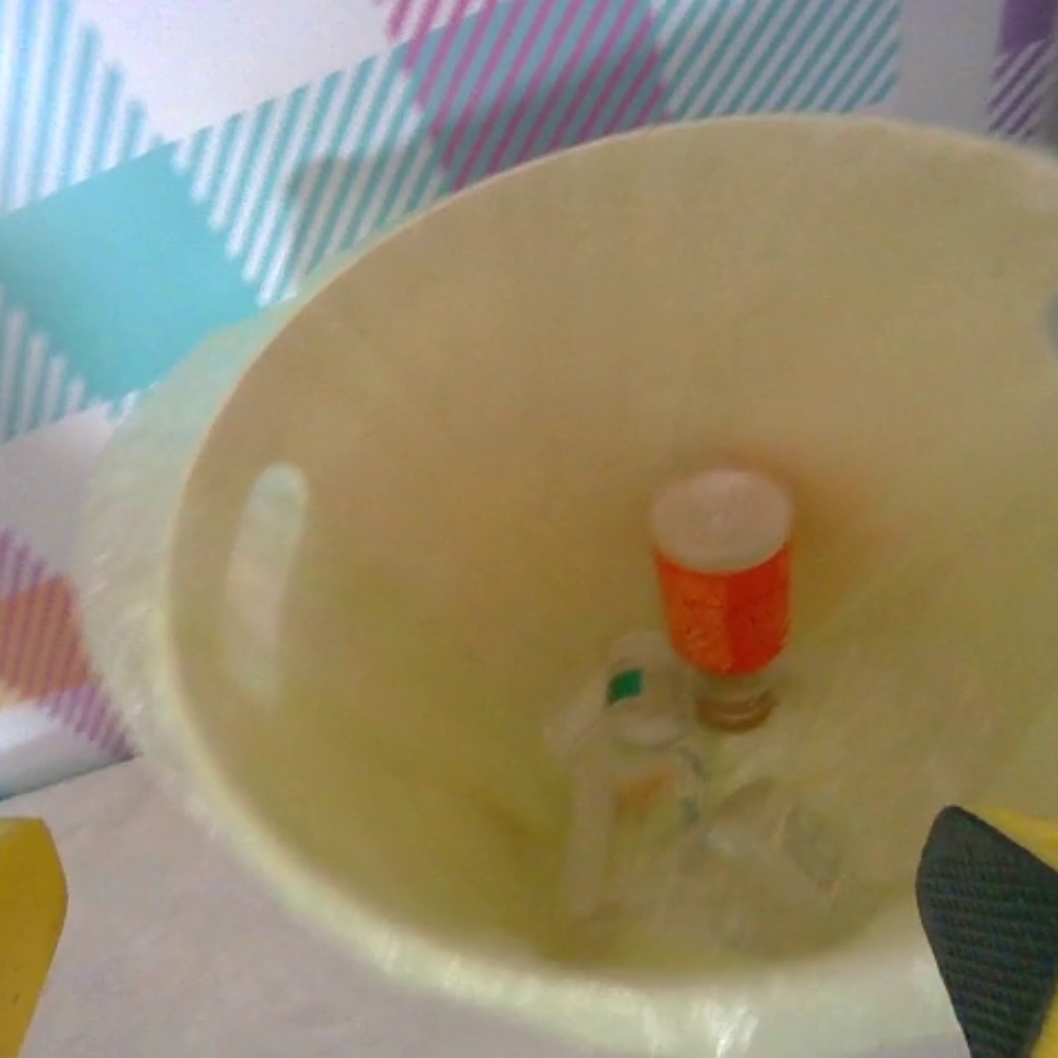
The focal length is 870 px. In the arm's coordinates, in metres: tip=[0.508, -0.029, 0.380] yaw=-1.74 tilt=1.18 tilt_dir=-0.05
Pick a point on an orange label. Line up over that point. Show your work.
Orange label: at (730, 618)
Going straight down, the gripper lands at: (600, 998)
Offset right in the image ≈ 0.042 m
Offset up in the image ≈ 0.171 m
Image right, in the arm's axes = (cos(yaw), sin(yaw)) = (cos(-1.74), sin(-1.74)) = (-0.168, -0.986)
Image up, in the arm's axes = (-sin(yaw), cos(yaw)) = (0.986, -0.168)
Move = offset right × image right + offset up × image up = 0.042 × (-0.168, -0.986) + 0.171 × (0.986, -0.168) = (0.162, -0.070) m
Target = tip + move = (0.508, -0.029) + (0.162, -0.070) = (0.670, -0.099) m
Length of the move = √(0.162² + (-0.070)²) = 0.176 m
Lined up to begin with (within 0.02 m)? 0.176 ≥ 0.02, so no
